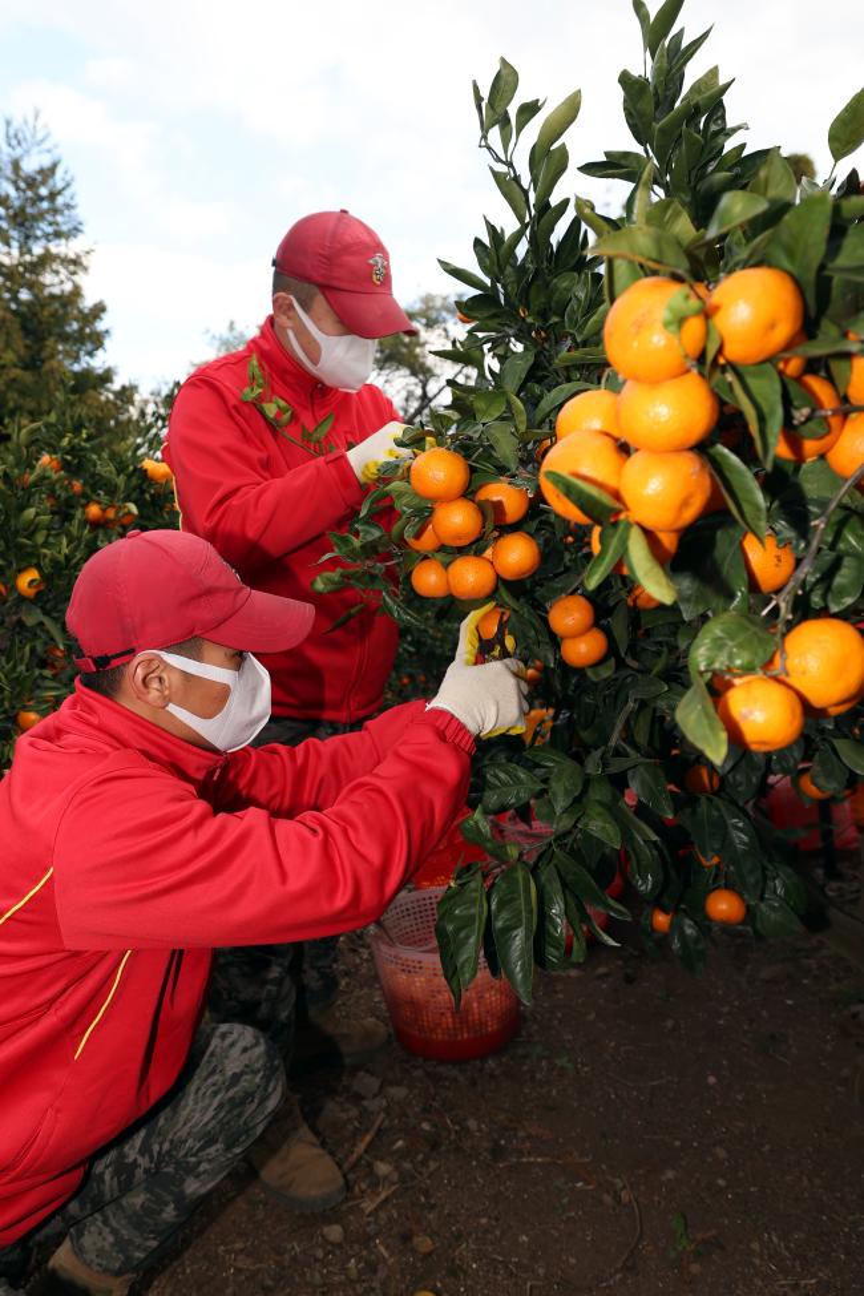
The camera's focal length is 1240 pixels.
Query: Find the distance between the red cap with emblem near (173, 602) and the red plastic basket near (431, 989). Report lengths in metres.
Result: I get 0.87 metres.
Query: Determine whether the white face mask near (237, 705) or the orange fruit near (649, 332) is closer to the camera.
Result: The orange fruit is closest.
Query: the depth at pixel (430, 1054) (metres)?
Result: Roughly 1.96 metres.
